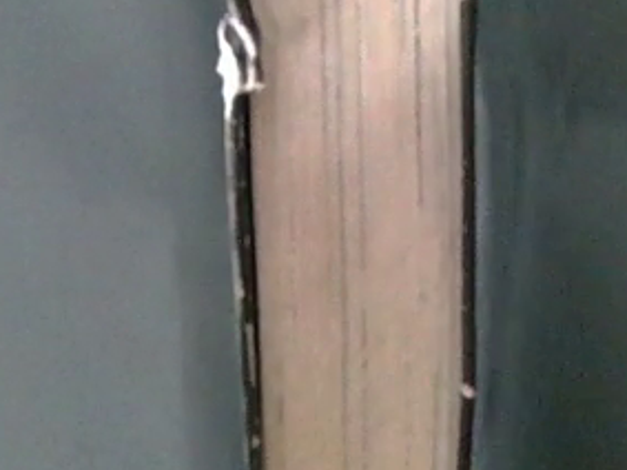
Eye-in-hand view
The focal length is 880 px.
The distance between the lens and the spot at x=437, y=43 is 55 mm.
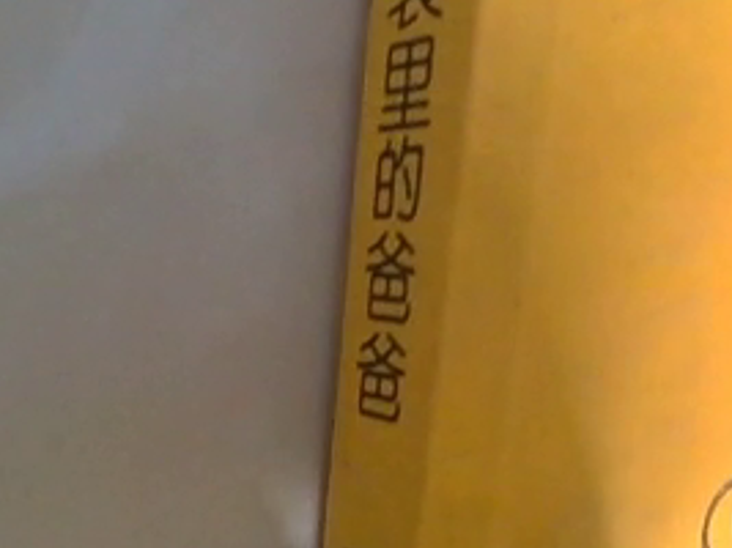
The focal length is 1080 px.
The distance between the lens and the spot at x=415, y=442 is 80 mm.
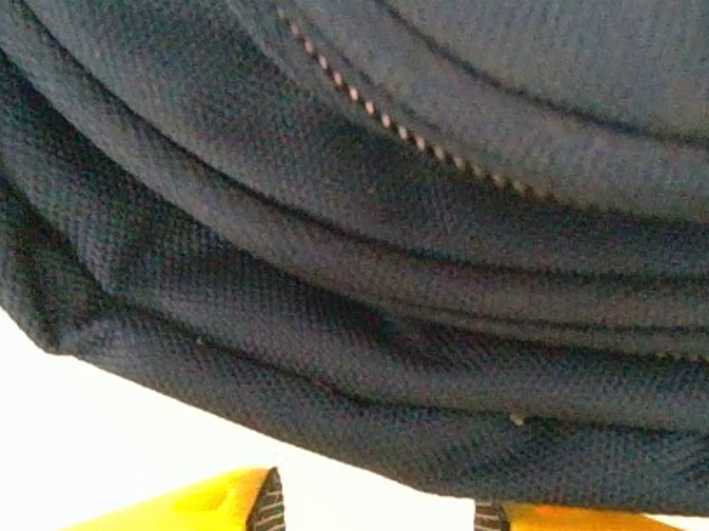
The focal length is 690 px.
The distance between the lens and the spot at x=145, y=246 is 81 mm.
